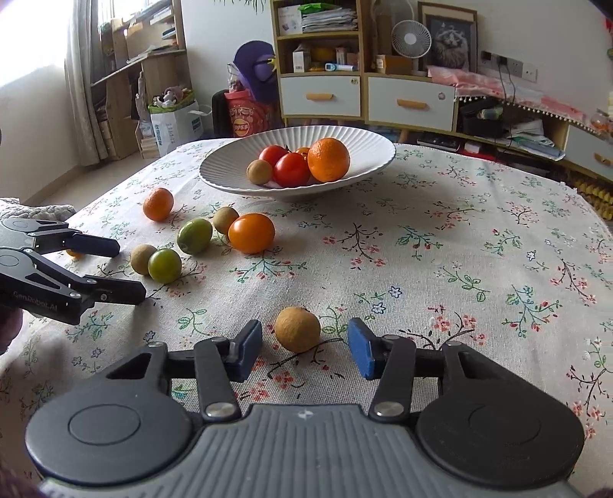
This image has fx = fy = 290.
Q1. How far away does the point at (72, 258) sit from the point where this was shot?
A) 53.4 centimeters
B) 116.3 centimeters
C) 24.5 centimeters
D) 253.7 centimeters
A1. C

Q2. Depth to the point at (204, 33), please.
A) 263.6 centimeters
B) 567.6 centimeters
C) 122.4 centimeters
D) 1222.2 centimeters
A2. C

Q3. Tell me how much more distant the point at (153, 150) is than the point at (390, 181).
A) 80.1 centimeters
B) 50.6 centimeters
C) 126.6 centimeters
D) 32.0 centimeters
A3. C

Q4. Is the point at (300, 289) nearer the camera than the point at (92, 81) is?
A) No
B) Yes
A4. B

Q5. Check: the point at (370, 298) nearer than 30 centimeters to camera?
A) Yes
B) No
A5. A

